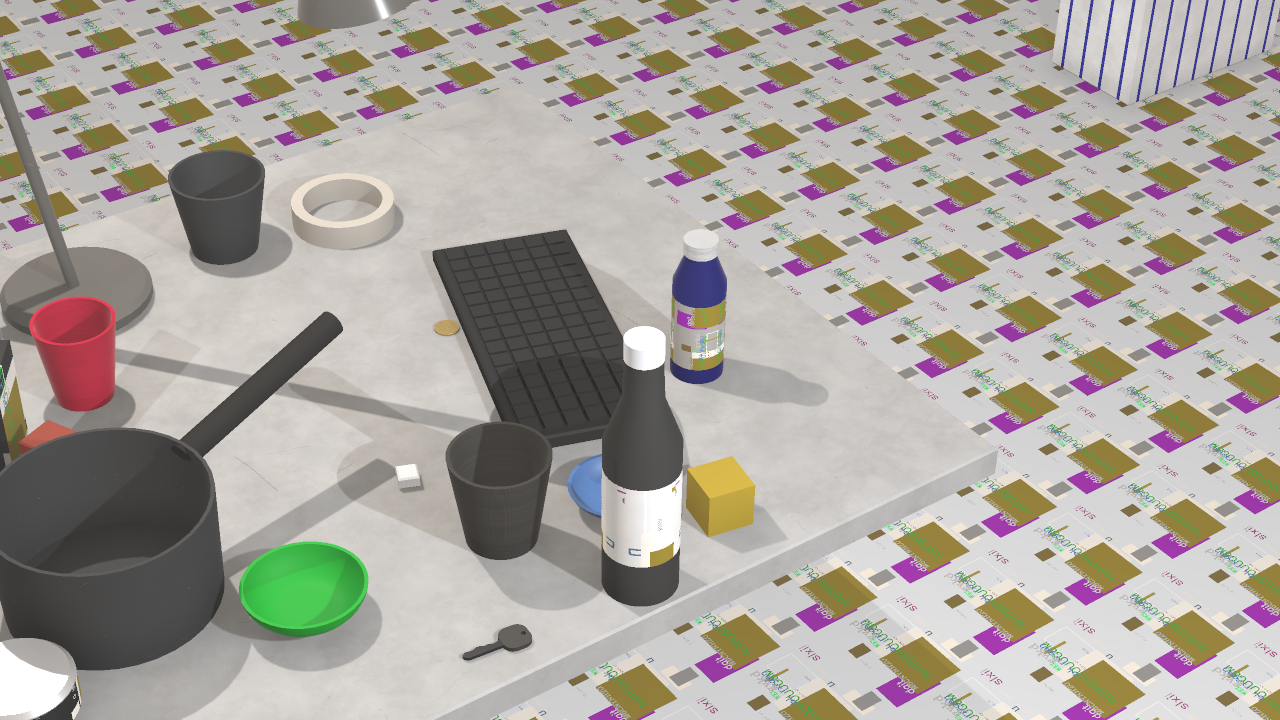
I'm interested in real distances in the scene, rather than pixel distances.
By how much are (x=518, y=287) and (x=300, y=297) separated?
0.658 ft

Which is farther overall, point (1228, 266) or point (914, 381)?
point (1228, 266)

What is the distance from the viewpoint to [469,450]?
167.2 centimetres

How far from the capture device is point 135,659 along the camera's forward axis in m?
1.566

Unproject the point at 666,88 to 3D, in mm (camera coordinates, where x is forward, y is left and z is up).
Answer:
(3970, -49, 505)

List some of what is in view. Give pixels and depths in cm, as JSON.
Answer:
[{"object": "coin", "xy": [446, 327], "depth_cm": 191.3}, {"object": "pot", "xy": [124, 523], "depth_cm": 169.0}]

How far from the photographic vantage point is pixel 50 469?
163.8 centimetres

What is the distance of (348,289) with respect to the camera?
196.2cm

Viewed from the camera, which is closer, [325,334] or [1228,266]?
[325,334]

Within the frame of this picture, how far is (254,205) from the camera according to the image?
1.967 metres

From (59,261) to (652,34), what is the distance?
2357 millimetres

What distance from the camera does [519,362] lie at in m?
1.849

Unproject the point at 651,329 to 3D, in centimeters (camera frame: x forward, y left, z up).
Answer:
(152.3, -0.8, 2.2)

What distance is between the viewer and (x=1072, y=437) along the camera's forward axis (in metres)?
3.148

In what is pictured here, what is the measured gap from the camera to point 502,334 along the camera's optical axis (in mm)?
1885

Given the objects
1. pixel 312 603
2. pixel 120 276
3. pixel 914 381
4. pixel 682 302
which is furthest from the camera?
pixel 914 381

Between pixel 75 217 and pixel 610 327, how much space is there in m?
1.940

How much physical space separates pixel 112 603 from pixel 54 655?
5.6 cm
